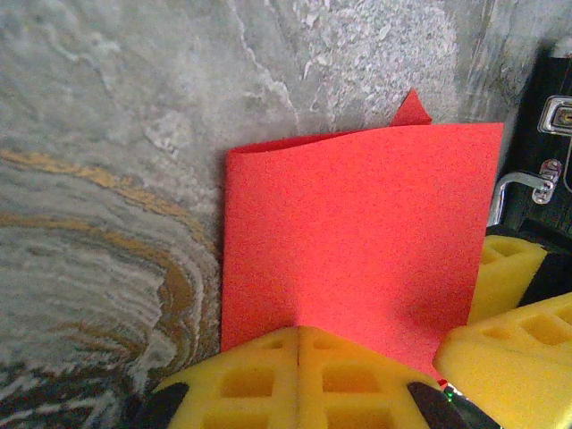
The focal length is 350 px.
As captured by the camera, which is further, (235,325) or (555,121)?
(555,121)

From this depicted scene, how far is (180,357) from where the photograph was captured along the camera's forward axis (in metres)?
0.07

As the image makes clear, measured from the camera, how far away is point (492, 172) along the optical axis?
12.2cm

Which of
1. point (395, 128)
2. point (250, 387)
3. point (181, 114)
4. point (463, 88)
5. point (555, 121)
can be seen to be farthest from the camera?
point (555, 121)

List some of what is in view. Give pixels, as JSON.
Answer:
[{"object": "shiny metal latch", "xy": [559, 117]}]

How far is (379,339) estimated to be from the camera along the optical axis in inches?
4.66

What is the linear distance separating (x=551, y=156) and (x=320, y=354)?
278mm

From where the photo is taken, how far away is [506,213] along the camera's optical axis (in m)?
0.30

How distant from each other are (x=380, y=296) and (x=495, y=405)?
43 millimetres

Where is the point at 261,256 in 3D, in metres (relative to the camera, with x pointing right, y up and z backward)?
(-0.006, -0.008, -0.072)

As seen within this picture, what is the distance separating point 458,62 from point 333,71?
84 mm

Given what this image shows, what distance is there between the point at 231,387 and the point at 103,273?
3.7 cm

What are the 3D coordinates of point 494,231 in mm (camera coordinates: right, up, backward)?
(91, -8, -155)

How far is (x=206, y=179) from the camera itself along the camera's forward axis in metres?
0.06

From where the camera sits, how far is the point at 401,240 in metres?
0.11

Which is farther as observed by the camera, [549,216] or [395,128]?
[549,216]

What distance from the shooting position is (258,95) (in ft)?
0.20

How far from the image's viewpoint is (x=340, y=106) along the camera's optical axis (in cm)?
8.2
